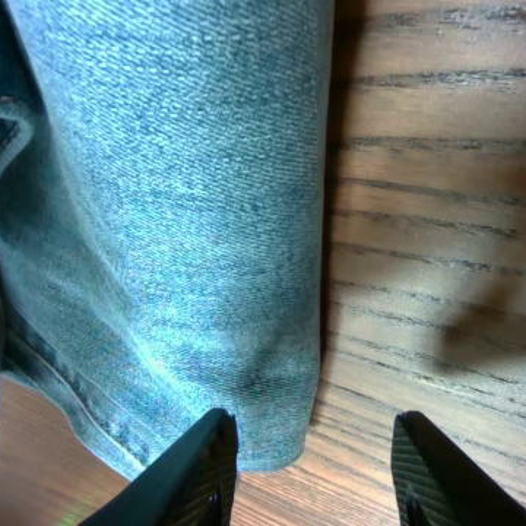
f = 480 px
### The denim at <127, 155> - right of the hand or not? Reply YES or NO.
NO

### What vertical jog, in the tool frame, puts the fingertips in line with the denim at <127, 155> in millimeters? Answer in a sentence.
In the end effector's frame, the denim at <127, 155>'s up/down displacement from the approach line is 55 mm up.

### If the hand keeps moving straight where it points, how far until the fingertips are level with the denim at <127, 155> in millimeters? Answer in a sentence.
The forward distance from the fingertips along the gripper's axis to the denim at <127, 155> is 5 mm.

